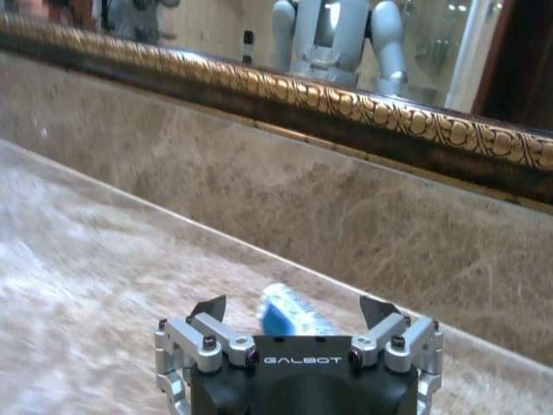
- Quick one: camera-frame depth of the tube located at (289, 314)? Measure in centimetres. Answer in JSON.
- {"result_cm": 23.6}
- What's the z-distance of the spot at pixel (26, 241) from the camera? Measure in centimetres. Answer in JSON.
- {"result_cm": 30.8}
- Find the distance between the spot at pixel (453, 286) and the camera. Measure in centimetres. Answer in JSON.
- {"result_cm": 32.0}
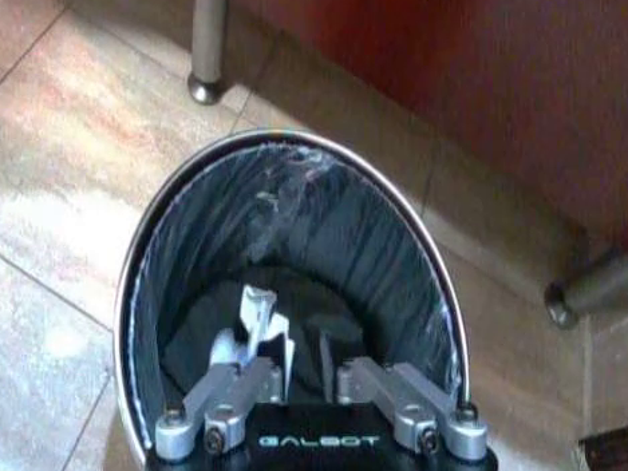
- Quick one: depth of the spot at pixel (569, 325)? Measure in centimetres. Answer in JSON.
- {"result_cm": 70.7}
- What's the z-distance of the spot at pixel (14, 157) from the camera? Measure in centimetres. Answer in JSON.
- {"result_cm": 55.0}
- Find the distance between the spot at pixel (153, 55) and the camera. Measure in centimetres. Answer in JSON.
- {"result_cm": 66.6}
